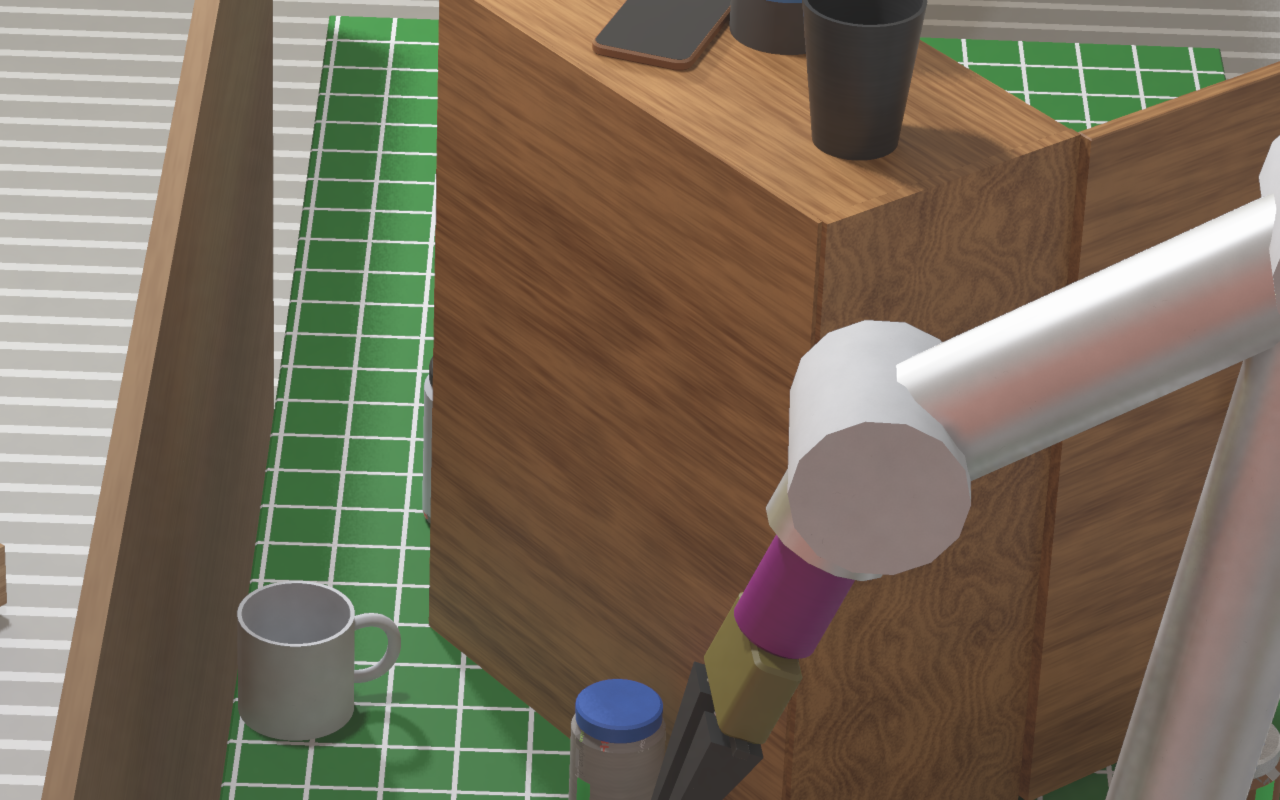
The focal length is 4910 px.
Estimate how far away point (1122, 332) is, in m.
2.835
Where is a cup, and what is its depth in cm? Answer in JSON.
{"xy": [860, 72], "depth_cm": 320.6}
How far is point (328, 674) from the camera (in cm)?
358.9
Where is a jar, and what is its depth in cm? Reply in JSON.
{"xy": [616, 742], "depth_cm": 342.9}
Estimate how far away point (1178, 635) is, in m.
2.953
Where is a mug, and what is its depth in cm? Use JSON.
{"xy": [302, 659], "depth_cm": 357.3}
